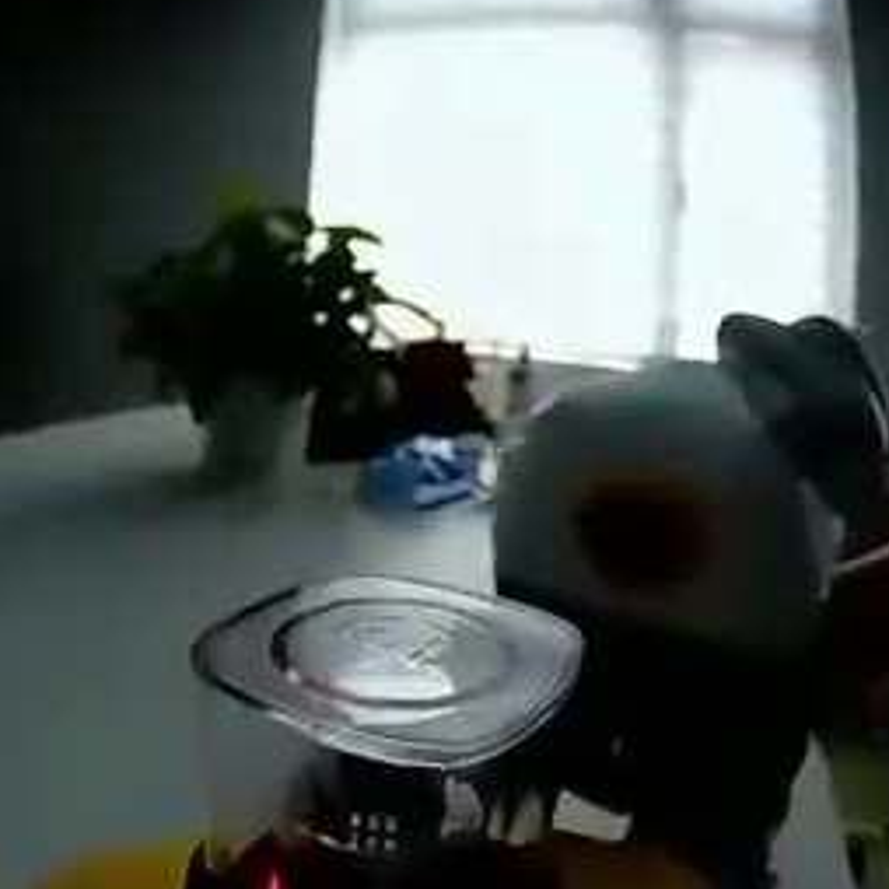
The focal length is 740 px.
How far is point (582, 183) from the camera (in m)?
1.945
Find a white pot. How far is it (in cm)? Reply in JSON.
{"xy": [253, 432], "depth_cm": 87.2}
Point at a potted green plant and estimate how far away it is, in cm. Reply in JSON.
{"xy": [253, 320], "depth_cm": 85.6}
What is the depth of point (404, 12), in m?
1.991
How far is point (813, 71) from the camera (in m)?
1.577
